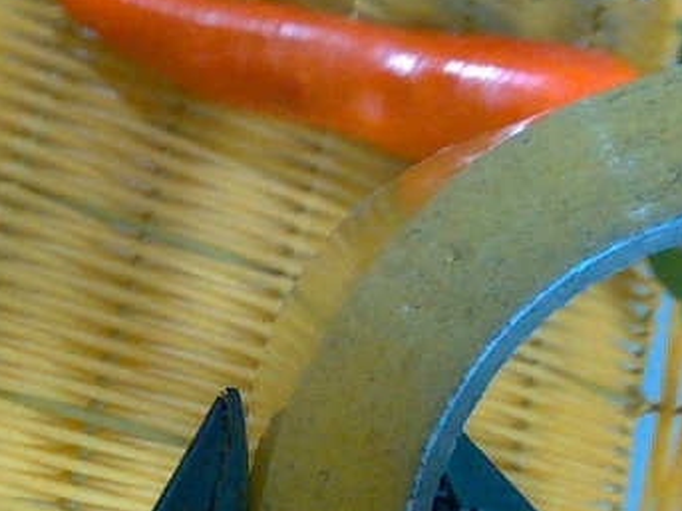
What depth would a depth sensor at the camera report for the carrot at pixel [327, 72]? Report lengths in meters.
0.178 metres.

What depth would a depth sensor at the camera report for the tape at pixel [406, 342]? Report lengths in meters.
0.076 metres.

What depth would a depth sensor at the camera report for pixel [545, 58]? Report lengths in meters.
0.192 metres.

